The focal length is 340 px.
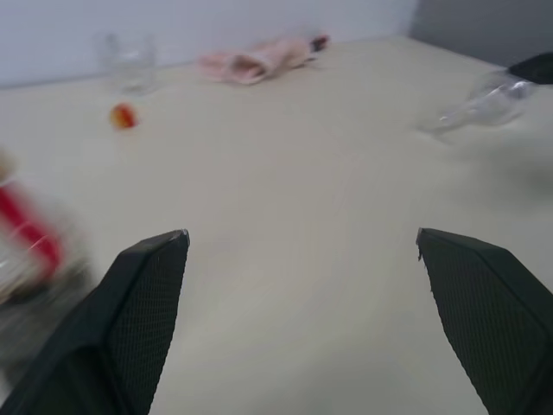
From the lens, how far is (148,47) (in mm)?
497

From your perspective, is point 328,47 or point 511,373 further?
point 328,47

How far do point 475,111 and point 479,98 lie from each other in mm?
16

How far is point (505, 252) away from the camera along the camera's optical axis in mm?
75

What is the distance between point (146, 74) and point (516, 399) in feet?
1.802

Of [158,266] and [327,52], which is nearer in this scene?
[158,266]

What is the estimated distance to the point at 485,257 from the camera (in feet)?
0.243

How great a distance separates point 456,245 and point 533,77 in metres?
0.335

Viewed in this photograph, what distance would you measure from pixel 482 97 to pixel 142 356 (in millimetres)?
511

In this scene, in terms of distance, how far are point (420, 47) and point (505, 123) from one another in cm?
39.2

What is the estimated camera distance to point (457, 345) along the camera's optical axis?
8.1cm

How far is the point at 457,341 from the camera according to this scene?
0.081 meters

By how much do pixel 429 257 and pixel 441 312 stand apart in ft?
0.051

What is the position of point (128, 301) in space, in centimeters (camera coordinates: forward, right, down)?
(6.3, -2.7, 1.7)

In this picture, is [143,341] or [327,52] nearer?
[143,341]

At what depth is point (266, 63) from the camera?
0.559 m

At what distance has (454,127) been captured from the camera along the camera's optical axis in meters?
0.451

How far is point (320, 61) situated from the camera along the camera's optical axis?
632 millimetres

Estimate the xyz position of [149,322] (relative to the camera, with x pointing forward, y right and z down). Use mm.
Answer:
(72, -27, 24)

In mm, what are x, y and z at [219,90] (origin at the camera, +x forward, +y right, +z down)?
(507, -81, -178)

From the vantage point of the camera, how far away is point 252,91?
51.3 cm
